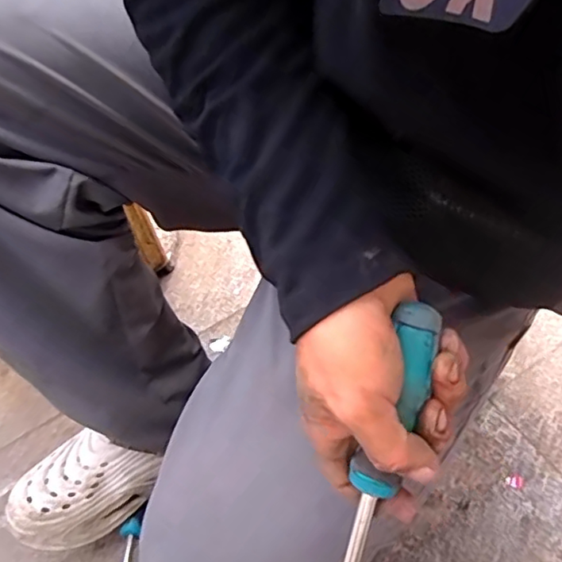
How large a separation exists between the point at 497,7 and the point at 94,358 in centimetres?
42.8

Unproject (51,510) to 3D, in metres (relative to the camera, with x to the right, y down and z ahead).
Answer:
(-0.238, 0.236, 0.598)

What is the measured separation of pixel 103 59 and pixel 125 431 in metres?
0.351

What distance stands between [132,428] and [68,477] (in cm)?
10.9

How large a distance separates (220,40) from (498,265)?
8.63 inches

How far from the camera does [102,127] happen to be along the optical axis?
42.4 cm

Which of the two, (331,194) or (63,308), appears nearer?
(331,194)

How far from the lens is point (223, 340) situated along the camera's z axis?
0.817 meters

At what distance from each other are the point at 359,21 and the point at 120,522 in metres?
0.570

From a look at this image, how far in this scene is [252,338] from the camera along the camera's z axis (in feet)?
1.550

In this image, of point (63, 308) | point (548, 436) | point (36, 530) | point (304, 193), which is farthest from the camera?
point (548, 436)

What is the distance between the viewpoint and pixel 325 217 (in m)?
0.293

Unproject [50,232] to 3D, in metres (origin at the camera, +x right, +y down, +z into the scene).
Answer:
(-0.175, -0.038, 0.435)

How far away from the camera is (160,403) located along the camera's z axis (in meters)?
0.600

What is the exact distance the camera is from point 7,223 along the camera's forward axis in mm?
426

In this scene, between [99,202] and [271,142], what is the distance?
199 millimetres

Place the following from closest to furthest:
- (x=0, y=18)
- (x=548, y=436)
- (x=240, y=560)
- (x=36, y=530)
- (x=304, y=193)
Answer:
(x=304, y=193) < (x=0, y=18) < (x=240, y=560) < (x=36, y=530) < (x=548, y=436)

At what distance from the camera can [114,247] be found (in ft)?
1.543

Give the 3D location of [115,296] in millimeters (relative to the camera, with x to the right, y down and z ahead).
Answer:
(-142, 13, 494)

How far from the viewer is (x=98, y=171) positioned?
436 millimetres

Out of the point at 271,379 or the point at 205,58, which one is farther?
the point at 271,379

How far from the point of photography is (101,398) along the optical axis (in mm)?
548

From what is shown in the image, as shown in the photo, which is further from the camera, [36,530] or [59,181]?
[36,530]
